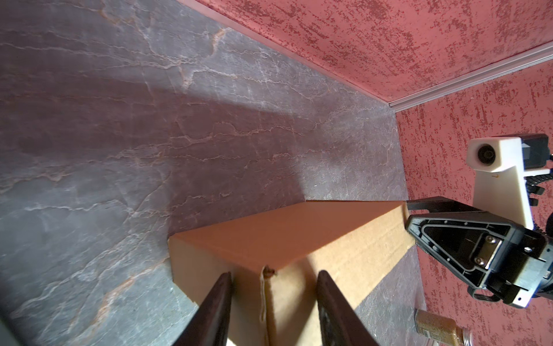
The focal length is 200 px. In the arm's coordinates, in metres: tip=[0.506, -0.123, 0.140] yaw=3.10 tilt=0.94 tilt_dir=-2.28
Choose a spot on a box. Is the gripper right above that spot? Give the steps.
Box: at (268, 296)
Going straight down, the gripper lands at: (272, 284)
Error right in the image ≈ -0.014 m
Error up in the image ≈ 0.001 m
Image right, in the arm's axes = (cos(yaw), sin(yaw)) = (cos(3.10), sin(3.10)) = (-0.999, 0.042)
Image up, in the arm's axes = (-sin(yaw), cos(yaw)) = (-0.042, -0.999)
Move = error right × image right + error up × image up = -0.014 × (-0.999, 0.042) + 0.001 × (-0.042, -0.999) = (0.014, -0.002) m
Target = tip + move = (0.506, -0.123) + (0.014, -0.002) = (0.520, -0.125) m
Length of the move = √(0.014² + (-0.002)²) = 0.014 m
Lined up (within 0.02 m)? 0.014 < 0.02, so yes
